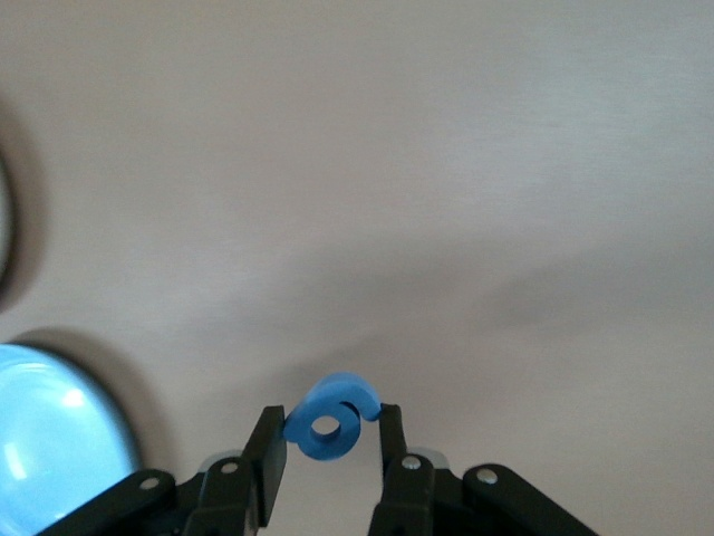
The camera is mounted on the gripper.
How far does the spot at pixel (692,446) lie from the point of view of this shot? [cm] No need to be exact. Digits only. 23
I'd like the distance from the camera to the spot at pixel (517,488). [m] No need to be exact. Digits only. 0.10
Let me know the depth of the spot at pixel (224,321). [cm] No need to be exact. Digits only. 28
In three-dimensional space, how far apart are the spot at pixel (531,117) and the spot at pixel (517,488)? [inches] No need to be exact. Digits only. 7
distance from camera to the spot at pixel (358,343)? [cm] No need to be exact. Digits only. 26
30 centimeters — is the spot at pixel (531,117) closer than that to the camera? Yes
